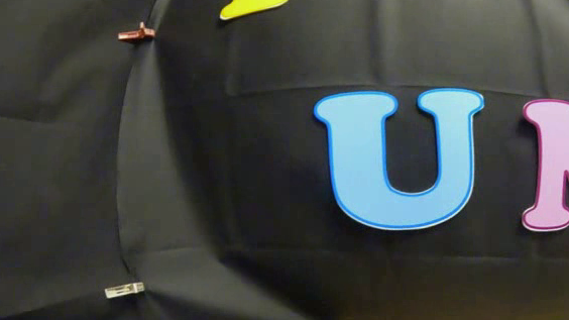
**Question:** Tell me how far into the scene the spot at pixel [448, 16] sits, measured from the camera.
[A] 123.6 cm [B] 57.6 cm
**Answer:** B

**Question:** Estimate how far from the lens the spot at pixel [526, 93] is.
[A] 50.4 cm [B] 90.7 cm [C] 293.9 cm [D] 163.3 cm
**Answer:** A

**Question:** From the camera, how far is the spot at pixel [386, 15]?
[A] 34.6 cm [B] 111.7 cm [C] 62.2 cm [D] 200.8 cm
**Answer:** C

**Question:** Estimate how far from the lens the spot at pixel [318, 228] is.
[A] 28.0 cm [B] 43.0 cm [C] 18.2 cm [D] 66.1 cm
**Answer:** D

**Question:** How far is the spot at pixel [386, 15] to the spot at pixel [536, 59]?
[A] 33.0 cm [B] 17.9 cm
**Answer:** A

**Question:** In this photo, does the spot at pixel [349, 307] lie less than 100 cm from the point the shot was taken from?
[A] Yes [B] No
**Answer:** A

